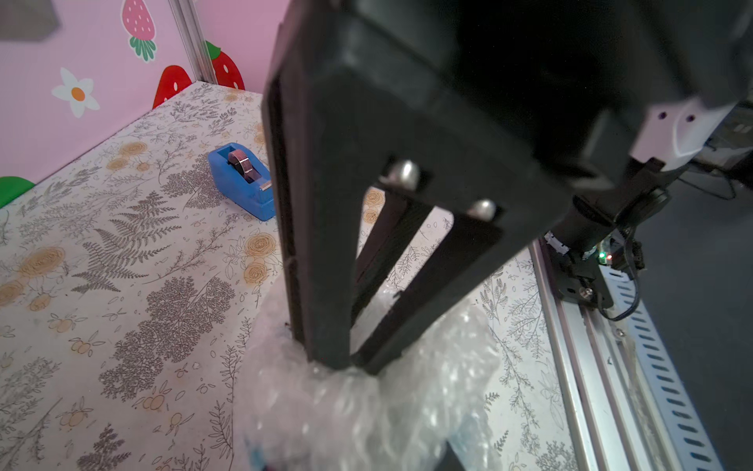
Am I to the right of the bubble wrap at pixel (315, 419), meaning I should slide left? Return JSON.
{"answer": true}
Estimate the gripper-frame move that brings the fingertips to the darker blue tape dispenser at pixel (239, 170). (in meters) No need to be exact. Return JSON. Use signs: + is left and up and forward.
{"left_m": 0.17, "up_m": 0.01, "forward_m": 0.29}
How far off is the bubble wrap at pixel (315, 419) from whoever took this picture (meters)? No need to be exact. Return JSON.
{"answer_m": 0.07}
